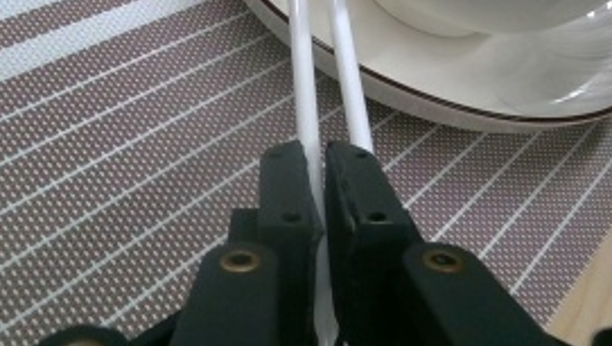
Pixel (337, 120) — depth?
6.4 inches

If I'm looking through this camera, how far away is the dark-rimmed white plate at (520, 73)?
7.5 inches

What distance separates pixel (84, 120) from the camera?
5.3 inches

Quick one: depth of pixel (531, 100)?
6.9 inches

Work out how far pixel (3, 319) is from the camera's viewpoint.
4.1 inches

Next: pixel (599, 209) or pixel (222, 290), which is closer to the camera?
Pixel (222, 290)

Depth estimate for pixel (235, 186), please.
5.5 inches

